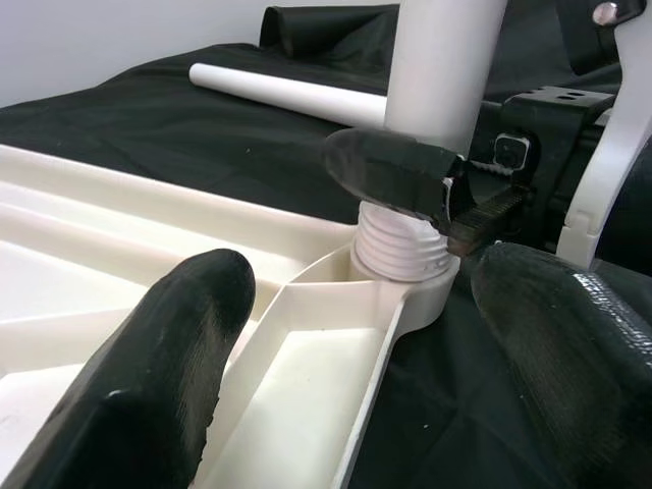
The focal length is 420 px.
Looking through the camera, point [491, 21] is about 13 centimeters away.
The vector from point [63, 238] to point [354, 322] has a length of 15 centimeters.
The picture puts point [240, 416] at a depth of 15 centimeters.
